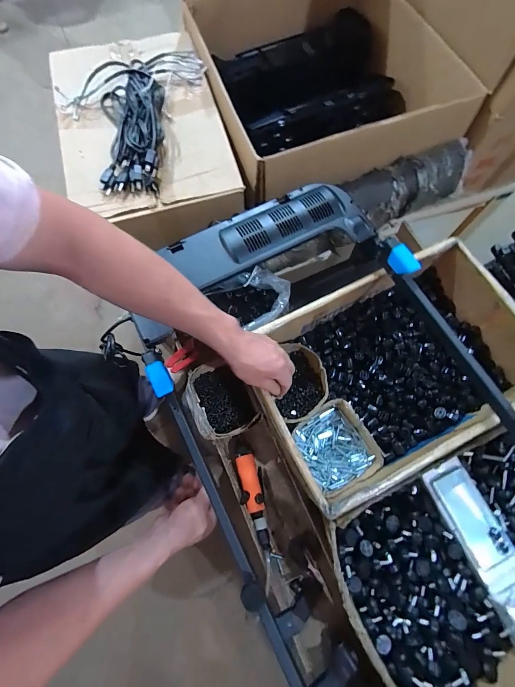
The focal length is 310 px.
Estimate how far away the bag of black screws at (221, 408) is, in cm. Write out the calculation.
Edge pixels: (200, 366), (235, 435)
Physical size ≈ 18.0 cm
Size in pixels = √((235 − 200)² + (435 − 366)²) = 77 px
Depth = focal length × physical size / size in pixels = 310 × 18.0 / 77 = 72.5 cm
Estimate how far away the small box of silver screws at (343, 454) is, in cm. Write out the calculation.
Edge pixels: (313, 413), (360, 482)
Physical size ≈ 17.2 cm
Size in pixels = √((360 − 313)² + (482 − 413)²) = 83 px
Depth = focal length × physical size / size in pixels = 310 × 17.2 / 83 = 64.2 cm
